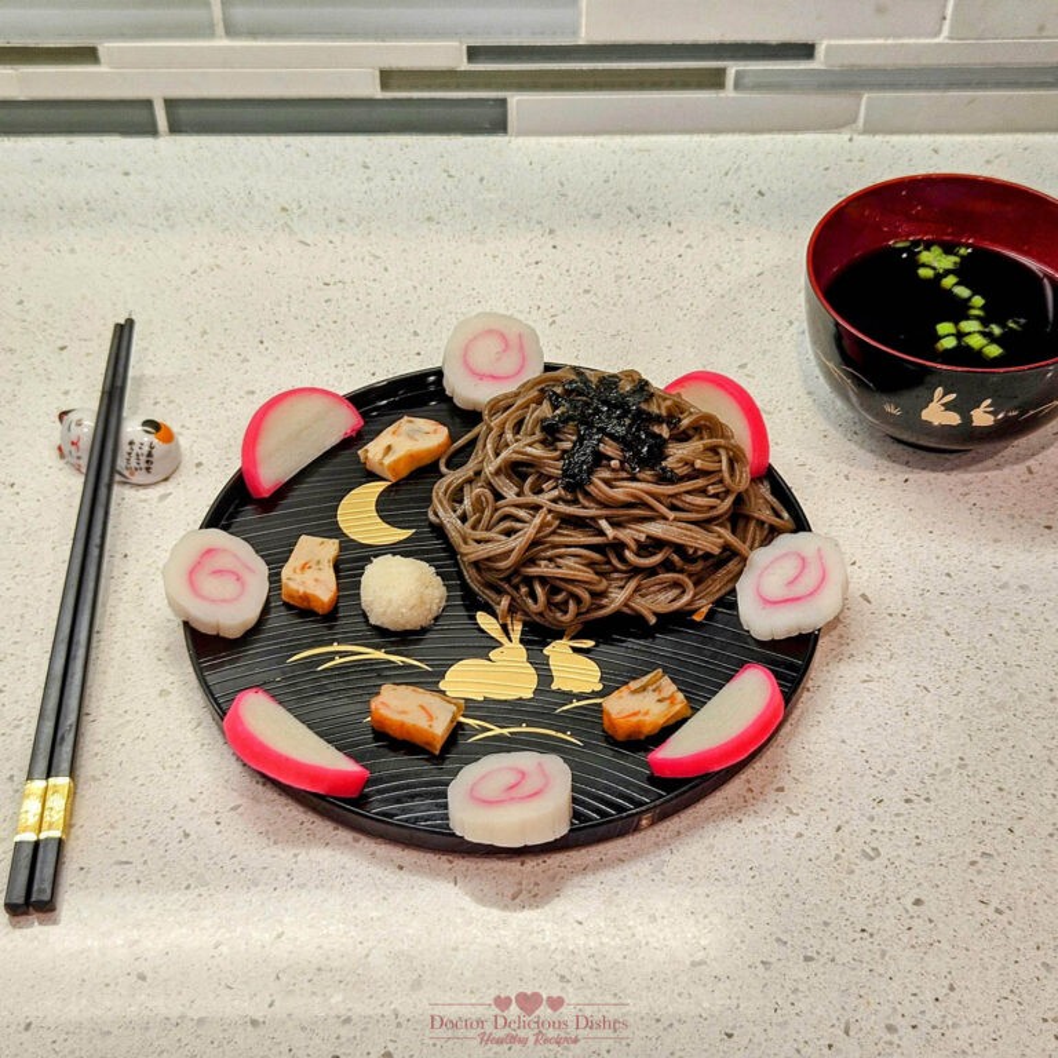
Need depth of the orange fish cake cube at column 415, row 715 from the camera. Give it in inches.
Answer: 25.5
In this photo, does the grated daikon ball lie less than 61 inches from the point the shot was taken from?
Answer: yep
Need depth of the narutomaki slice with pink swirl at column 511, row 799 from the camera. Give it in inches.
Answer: 24.5
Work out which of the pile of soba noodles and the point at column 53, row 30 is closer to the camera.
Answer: pile of soba noodles
